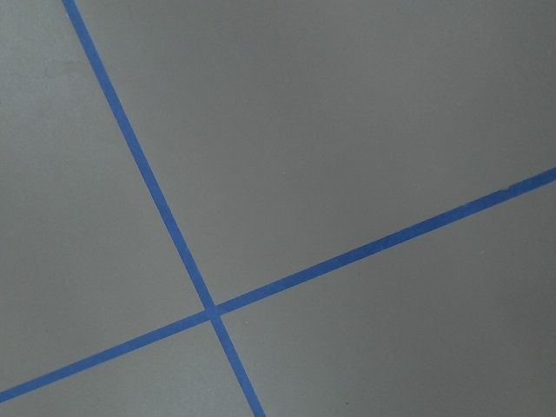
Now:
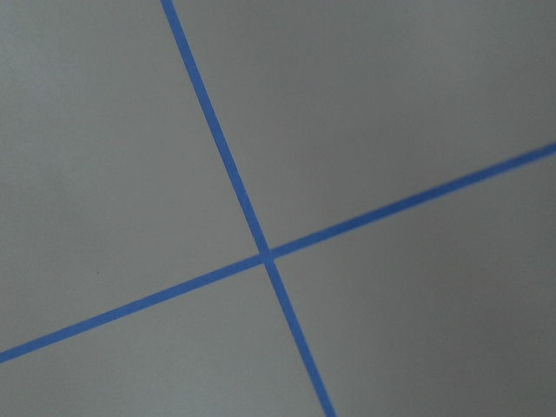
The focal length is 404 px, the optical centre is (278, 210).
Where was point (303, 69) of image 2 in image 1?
[238, 113]
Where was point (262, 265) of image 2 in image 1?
[208, 321]
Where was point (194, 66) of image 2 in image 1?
[123, 115]
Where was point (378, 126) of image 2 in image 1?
[322, 173]
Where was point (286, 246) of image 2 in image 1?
[232, 302]
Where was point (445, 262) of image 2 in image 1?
[401, 316]
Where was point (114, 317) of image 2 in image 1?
[66, 374]
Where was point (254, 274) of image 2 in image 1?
[199, 330]
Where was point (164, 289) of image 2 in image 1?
[112, 347]
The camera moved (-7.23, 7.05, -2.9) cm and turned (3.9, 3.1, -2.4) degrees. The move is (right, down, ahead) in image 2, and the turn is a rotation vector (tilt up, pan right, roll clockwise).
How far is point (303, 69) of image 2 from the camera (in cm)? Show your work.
Same point in image 1: (238, 113)
Lens distortion: small
With the camera's turn undone = (238, 113) rotated by (-3.9, -3.1, 2.4) degrees = (220, 139)
Shift in x = 220 - 303 = -83 px
Pixels from centre = 220 - 278 = -58 px
Depth = (focal length × move right - pixels from centre × move ahead) / shift = (404 × (-7.23) - (-58) × (-2.9)) / (-83) = (-2920.92 - 168.2) / (-83) = -3089.12 / (-83) = 37.2 cm
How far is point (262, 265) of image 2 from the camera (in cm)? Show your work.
Same point in image 1: (208, 321)
Lens distortion: small
With the camera's turn undone = (208, 321) rotated by (-3.9, -3.1, 2.4) degrees = (178, 349)
Shift in x = 178 - 262 = -84 px
Pixels from centre = 178 - 278 = -100 px
Depth = (focal length × move right - pixels from centre × move ahead) / shift = (404 × (-7.23) - (-100) × (-2.9)) / (-84) = (-2920.92 - 290) / (-84) = -3210.92 / (-84) = 38.2 cm
